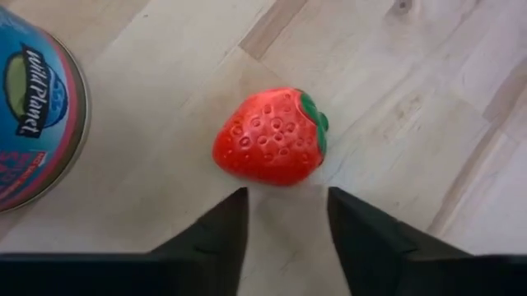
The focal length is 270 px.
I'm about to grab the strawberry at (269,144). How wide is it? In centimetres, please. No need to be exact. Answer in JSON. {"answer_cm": 4}
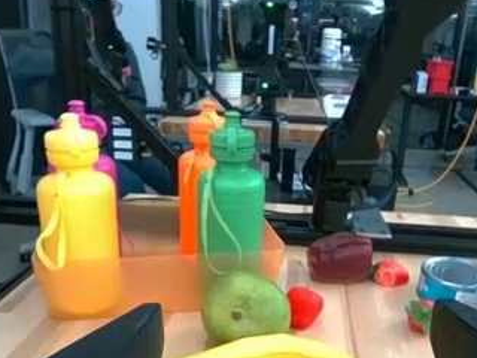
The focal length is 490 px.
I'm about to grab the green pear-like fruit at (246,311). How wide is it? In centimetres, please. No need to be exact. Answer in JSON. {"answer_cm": 8}
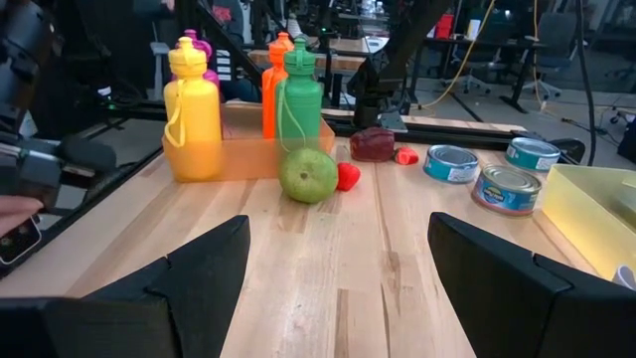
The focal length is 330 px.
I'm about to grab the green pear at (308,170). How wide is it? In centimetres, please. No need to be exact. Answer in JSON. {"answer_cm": 8}
